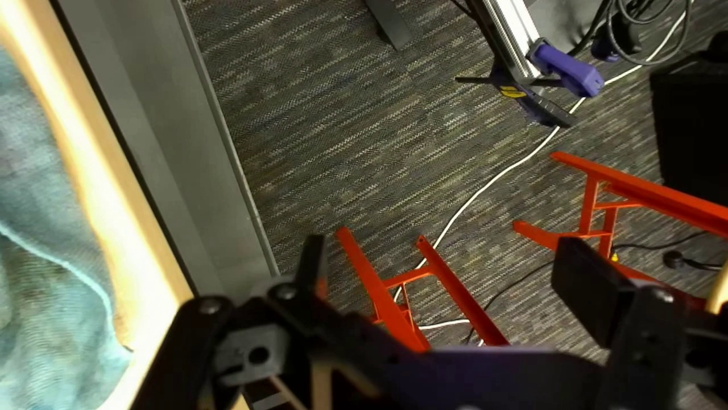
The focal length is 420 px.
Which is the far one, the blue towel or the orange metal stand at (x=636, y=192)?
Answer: The orange metal stand.
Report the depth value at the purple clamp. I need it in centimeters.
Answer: 43.8 cm.
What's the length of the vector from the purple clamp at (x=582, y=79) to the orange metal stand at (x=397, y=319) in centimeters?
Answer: 62.1 cm.
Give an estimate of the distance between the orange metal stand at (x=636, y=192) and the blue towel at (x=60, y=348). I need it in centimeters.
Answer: 142.7 cm.
